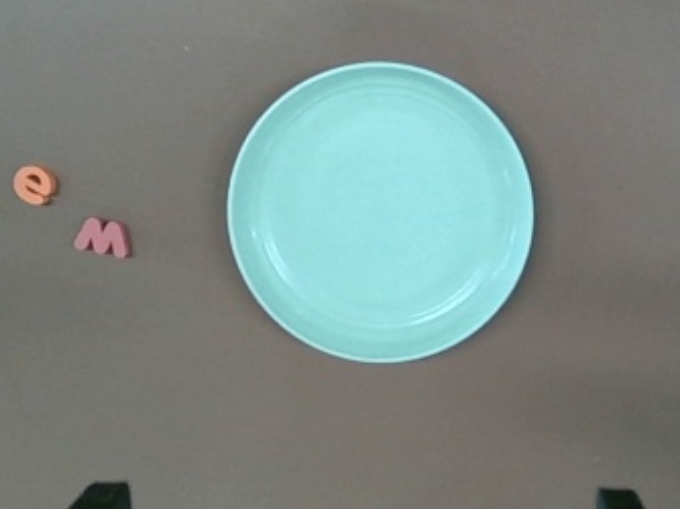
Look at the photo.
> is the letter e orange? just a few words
yes, it's orange
> Is the spot at (x=117, y=469) nearer the camera than the spot at (x=544, y=74), or is it the reverse? Use a full sentence.
From the camera's viewpoint, the closer of the spot at (x=117, y=469) and the spot at (x=544, y=74) is the spot at (x=544, y=74).
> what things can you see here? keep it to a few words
a plate, letters e and m, gripper tips
> Can you measure the spot at (x=143, y=353) to the spot at (x=664, y=127), in centimeters? Reply in plain English.
Straight-line distance, the spot at (x=143, y=353) to the spot at (x=664, y=127): 39.5 cm.
> What's the camera depth reading for the green plate at (x=379, y=212), in centimeters? Use a full sentence.
The distance from the camera to the green plate at (x=379, y=212) is 53.2 cm.
> Between the green plate at (x=379, y=212) and the spot at (x=117, y=469), how far is it, in centimeters? Use a full sentence.
Going straight from the spot at (x=117, y=469) to the green plate at (x=379, y=212) covers 27.5 cm.
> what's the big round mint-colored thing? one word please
plate
